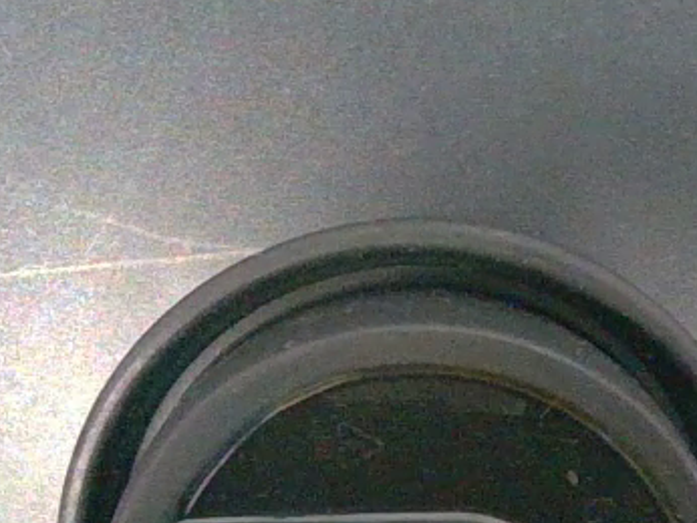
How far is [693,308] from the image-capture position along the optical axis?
182mm

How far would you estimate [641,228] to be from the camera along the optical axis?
181mm

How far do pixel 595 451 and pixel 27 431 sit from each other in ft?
0.50

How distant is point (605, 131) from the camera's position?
0.592 ft

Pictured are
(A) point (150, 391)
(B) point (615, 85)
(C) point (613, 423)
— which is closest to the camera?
(C) point (613, 423)

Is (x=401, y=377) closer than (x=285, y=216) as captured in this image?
Yes

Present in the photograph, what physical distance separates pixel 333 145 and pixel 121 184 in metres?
0.05

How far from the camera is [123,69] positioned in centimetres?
18.5

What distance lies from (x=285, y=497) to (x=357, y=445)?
10mm

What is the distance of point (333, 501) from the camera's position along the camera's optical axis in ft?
0.29

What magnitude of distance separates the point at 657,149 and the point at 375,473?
0.12 m

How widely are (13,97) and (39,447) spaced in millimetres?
83

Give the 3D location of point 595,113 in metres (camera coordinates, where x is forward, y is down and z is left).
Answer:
(0.180, -0.033, -0.056)

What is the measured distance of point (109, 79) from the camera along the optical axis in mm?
186

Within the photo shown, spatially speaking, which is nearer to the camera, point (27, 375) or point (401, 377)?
point (401, 377)

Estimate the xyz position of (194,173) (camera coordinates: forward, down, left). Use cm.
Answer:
(18.6, -2.0, 3.5)

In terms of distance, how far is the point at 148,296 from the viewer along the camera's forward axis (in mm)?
188

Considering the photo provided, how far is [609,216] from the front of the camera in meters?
0.18

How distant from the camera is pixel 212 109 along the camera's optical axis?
18.5 cm

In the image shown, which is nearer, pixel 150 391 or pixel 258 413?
pixel 258 413

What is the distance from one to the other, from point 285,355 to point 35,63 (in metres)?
0.13

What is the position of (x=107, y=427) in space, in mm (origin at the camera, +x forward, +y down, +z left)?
(107, 23, 32)

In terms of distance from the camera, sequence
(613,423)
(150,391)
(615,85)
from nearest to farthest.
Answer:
(613,423) < (150,391) < (615,85)
